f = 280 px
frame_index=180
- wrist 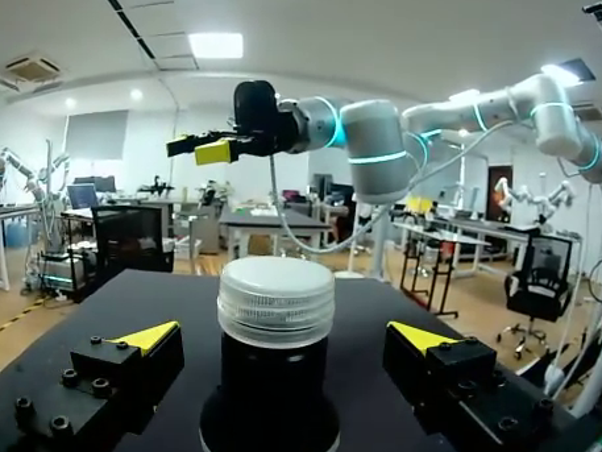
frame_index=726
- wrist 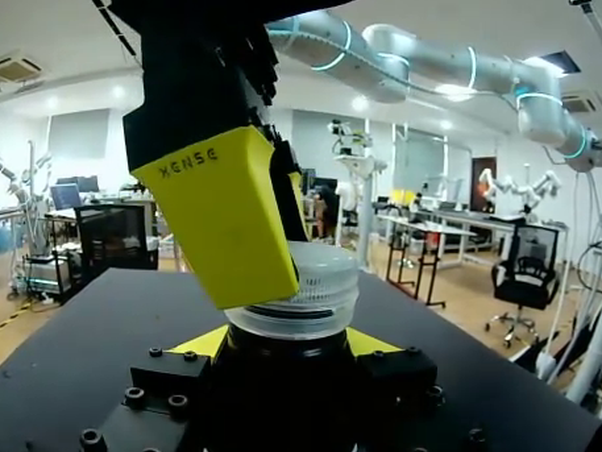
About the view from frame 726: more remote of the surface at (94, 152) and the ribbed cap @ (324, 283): The surface at (94, 152)
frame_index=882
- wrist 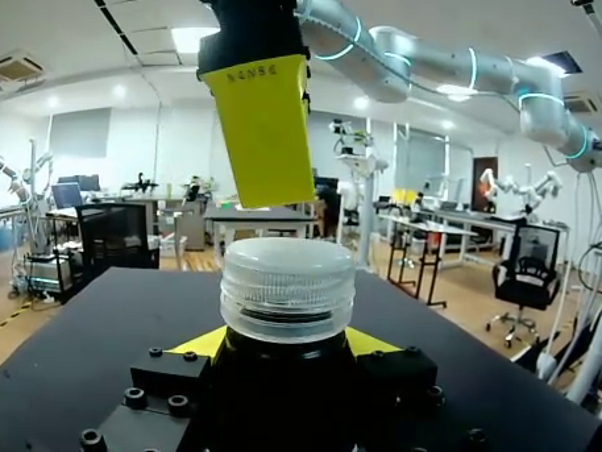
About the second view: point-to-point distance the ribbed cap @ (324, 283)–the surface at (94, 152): 520.4 cm
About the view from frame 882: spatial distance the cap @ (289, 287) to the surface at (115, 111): 542.2 cm
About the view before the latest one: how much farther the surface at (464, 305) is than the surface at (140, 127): 237.0 cm
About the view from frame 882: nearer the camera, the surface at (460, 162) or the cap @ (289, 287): The cap @ (289, 287)
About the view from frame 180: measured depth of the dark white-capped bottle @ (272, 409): 7.8 cm
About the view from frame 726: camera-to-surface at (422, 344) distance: 35.8 cm
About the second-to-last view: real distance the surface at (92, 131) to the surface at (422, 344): 529.5 cm
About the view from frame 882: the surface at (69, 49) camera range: 183.3 cm
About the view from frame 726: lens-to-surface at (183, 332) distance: 35.6 cm
